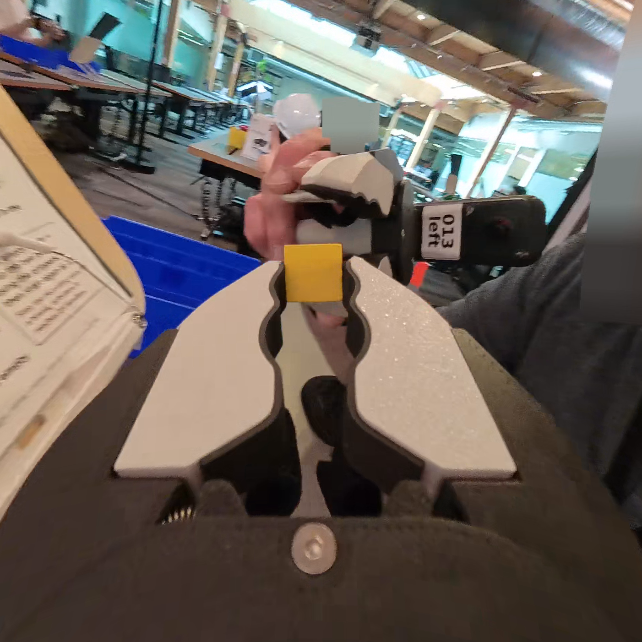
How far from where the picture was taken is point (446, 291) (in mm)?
3965

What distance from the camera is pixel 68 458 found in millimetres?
65

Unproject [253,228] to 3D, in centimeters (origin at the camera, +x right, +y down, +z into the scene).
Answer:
(-4.7, -6.5, 24.8)

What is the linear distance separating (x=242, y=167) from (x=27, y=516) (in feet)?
5.919

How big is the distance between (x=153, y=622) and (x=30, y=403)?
0.180 meters

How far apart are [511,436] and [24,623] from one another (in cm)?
7.5

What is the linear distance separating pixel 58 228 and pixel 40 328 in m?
0.083

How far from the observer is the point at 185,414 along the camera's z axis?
7.2 cm

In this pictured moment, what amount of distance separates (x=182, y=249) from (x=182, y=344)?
561mm

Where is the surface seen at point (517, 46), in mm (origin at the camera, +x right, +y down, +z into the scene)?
(2041, -2886, 3681)

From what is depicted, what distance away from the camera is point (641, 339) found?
304 mm

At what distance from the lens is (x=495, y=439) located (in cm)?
6.9

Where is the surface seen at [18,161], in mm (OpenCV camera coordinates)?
(-199, -106, 230)

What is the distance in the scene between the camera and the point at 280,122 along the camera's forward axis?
1.581 meters

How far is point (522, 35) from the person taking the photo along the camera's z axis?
360.1 centimetres

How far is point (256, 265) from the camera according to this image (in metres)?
0.613

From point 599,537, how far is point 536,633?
0.020 meters

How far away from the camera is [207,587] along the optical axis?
0.048m
